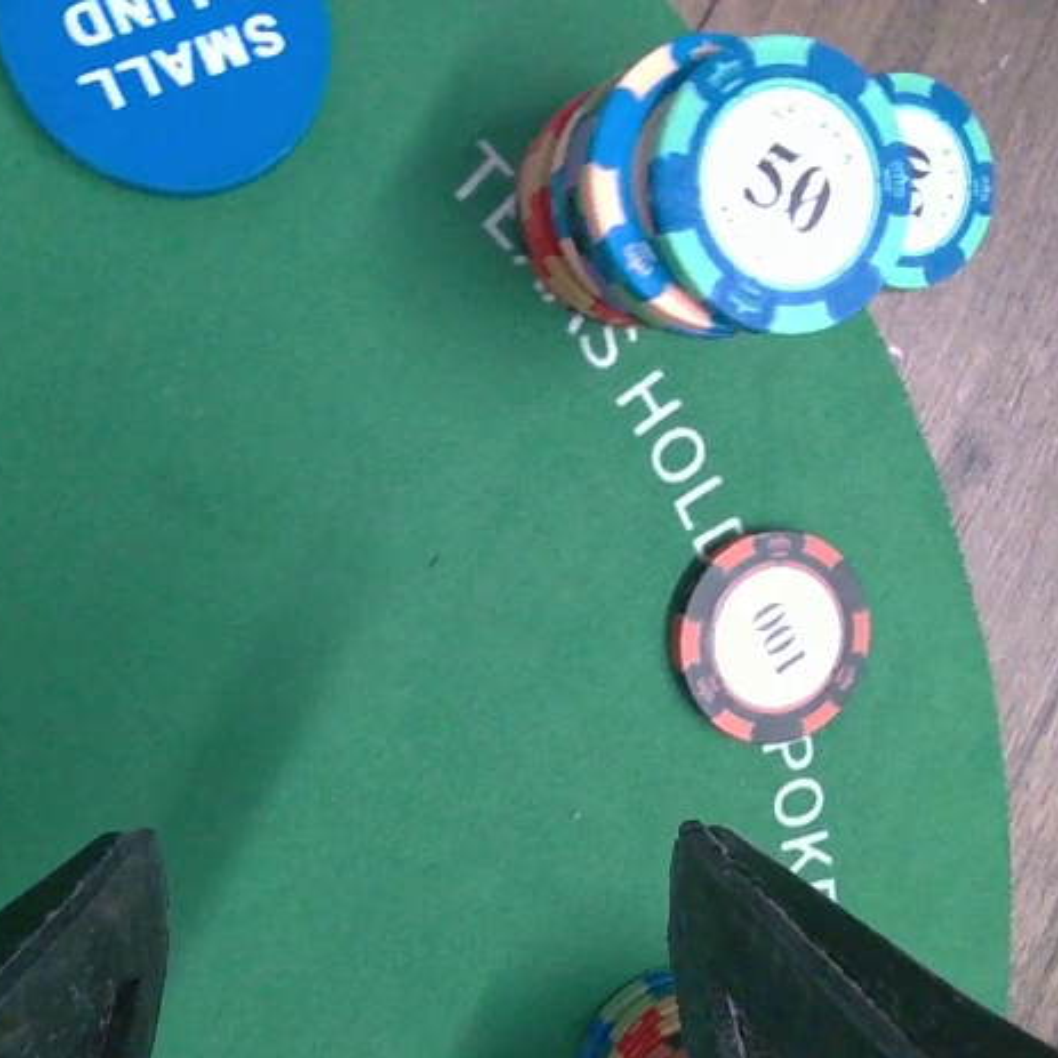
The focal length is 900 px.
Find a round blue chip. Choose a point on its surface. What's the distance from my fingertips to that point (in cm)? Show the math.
Where the fingertips would meet: pixel (419, 882), depth ~ 9.5 cm
Round blue chip: pixel (183, 97), depth ~ 13.5 cm
Forward = object depth - fingertip depth = 13.5 - 9.5 = 4.0 cm
Right of the fingertips ~ -3.5 cm
Down from the fingertips ~ -10.4 cm
Distance = sqrt(forward**2 + right**2 + down**2) = sqrt(4.0**2 + (-3.5)**2 + (-10.4)**2) = 11.7 cm
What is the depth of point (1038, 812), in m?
0.189
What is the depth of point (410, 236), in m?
0.148
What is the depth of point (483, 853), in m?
0.157
